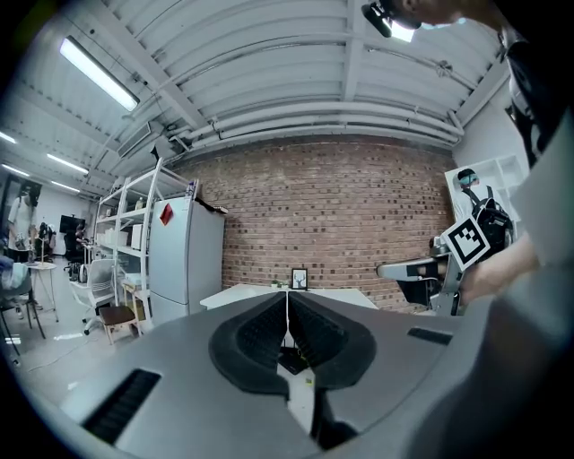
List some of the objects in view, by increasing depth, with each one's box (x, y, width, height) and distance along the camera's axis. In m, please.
- white refrigerator: [149, 197, 75, 129], 0.879 m
- black picture frame: [291, 268, 18, 22], 1.236 m

